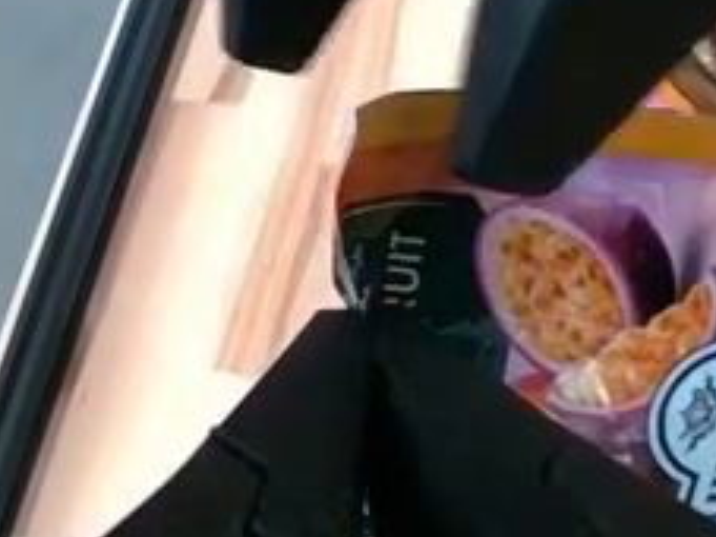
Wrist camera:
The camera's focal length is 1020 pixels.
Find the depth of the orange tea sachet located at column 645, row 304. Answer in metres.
I'd estimate 0.119 metres.
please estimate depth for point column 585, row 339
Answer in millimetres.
About 119 millimetres from the camera.
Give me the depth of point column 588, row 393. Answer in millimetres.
About 121 millimetres.
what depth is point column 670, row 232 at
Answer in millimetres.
That's 117 millimetres.
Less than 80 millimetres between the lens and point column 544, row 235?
No.
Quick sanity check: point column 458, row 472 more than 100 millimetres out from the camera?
No.
